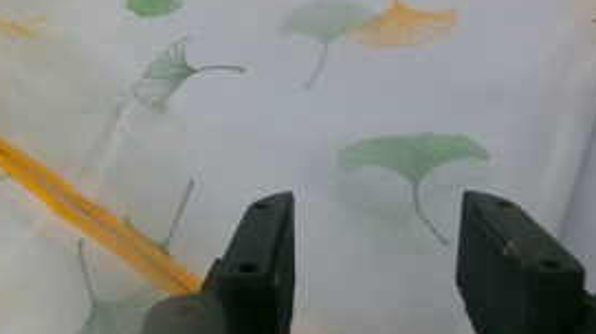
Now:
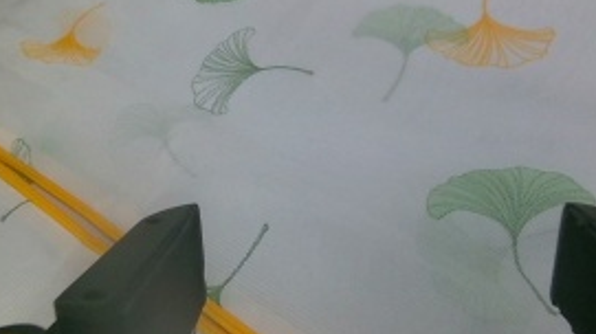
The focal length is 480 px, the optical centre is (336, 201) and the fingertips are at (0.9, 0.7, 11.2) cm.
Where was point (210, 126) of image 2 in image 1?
[154, 123]
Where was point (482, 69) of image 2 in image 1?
[393, 49]
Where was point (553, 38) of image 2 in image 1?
[455, 17]
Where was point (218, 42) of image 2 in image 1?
[159, 53]
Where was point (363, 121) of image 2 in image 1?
[288, 106]
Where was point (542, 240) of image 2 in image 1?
[439, 188]
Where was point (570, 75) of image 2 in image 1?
[469, 48]
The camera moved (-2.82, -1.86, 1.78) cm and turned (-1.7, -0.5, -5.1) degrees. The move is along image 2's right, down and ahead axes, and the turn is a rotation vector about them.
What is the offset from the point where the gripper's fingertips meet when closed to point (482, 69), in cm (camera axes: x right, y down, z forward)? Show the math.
Same point in image 1: (393, 49)
Lens distortion: small
Corrected for the turn = (393, 49) rotated by (1.7, 0.5, 5.1) degrees = (412, 39)
Shift in x = 412 − 482 = -70 px
Pixels from centre = 412 − 336 = 76 px
Depth = (focal length × move right − pixels from centre × move ahead) / shift = (480 × (-2.82) − 76 × 1.78) / (-70) = (-1353.6 − 135.28) / (-70) = -1488.88 / (-70) = 21.3 cm
Right of the camera = (x − centre x) × depth / focal length = (482 − 336) × 21.3 / 480 = 6.5 cm
Down from the camera = (y − centre y) × depth / focal length = (69 − 201) × 21.3 / 480 = -5.9 cm
Offset = (right, down, depth) − fingertips = (6.5, -5.9, 21.3) − (0.9, 0.7, 11.2) = (5.6, -6.6, 10.1) cm
Would closing now pinch that exact spot? no
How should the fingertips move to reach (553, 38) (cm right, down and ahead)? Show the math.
Same point in image 1: (455, 17)
Lens distortion: small
Corrected for the turn = (455, 17) rotated by (1.7, 0.5, 5.1) degrees = (478, 12)
Shift in x = 478 − 553 = -75 px
Pixels from centre = 478 − 336 = 142 px
Depth = (focal length × move right − pixels from centre × move ahead) / shift = (480 × (-2.82) − 142 × 1.78) / (-75) = (-1353.6 − 252.76) / (-75) = -1606.36 / (-75) = 21.4 cm
Right of the camera = (x − centre x) × depth / focal length = (553 − 336) × 21.4 / 480 = 9.7 cm
Down from the camera = (y − centre y) × depth / focal length = (38 − 201) × 21.4 / 480 = -7.3 cm
Offset = (right, down, depth) − fingertips = (9.7, -7.3, 21.4) − (0.9, 0.7, 11.2) = (8.8, -8.0, 10.2) cm
Would closing now pinch that exact spot? no
